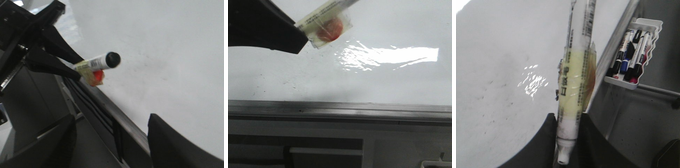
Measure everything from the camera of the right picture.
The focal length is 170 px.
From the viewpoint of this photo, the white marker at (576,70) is 11.1cm away.
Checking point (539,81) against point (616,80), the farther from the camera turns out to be point (616,80).
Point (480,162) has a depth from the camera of 18.1cm.
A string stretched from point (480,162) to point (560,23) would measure 20.2cm.
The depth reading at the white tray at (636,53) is 46.2cm.
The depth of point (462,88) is 18.7cm.
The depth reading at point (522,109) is 21.0cm.
